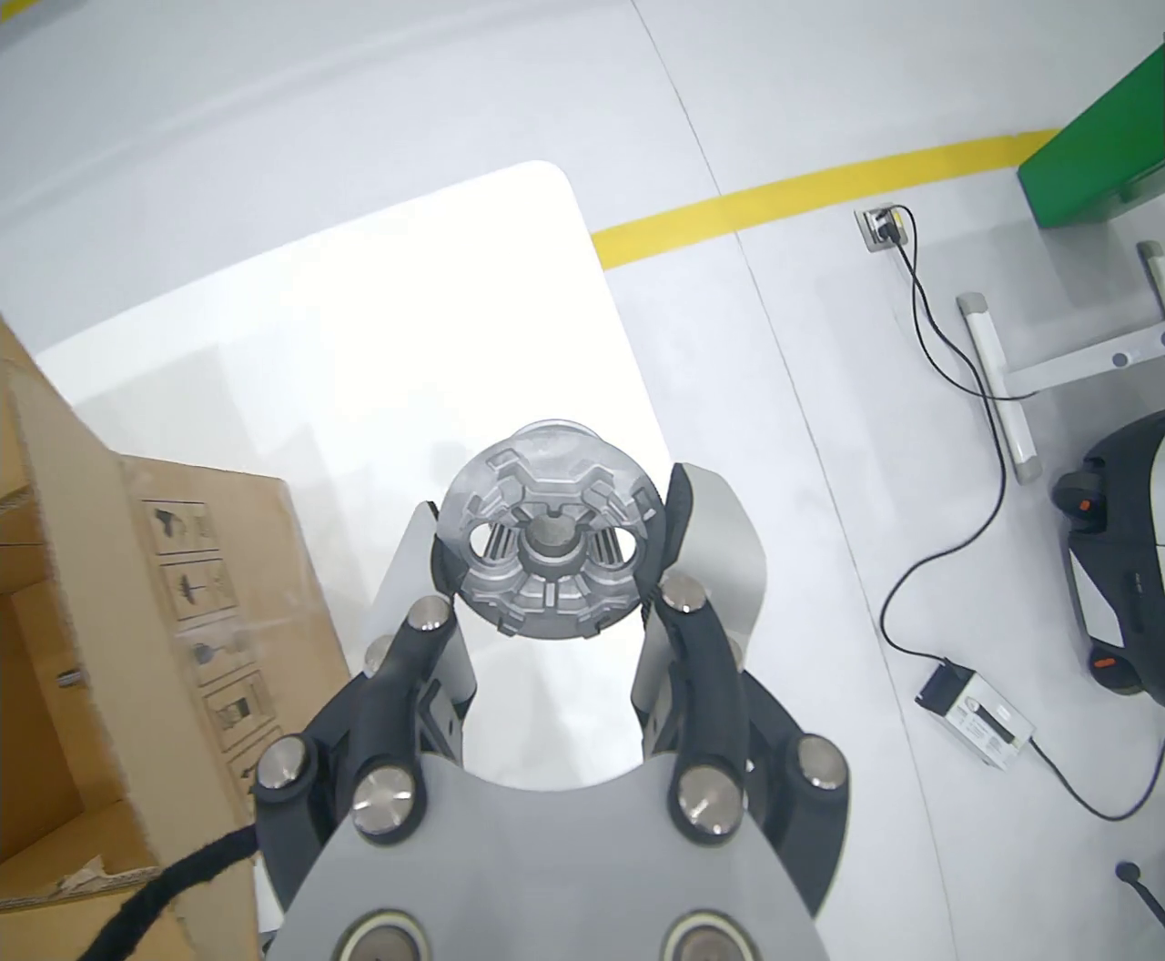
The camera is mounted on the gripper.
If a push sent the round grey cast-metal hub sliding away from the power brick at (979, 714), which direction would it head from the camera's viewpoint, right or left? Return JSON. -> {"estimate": "left"}
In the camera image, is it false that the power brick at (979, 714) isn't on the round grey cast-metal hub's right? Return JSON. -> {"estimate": "yes"}
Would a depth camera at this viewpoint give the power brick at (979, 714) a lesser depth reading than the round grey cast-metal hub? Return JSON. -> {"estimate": "no"}
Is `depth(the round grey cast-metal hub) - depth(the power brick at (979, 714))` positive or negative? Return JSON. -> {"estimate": "negative"}
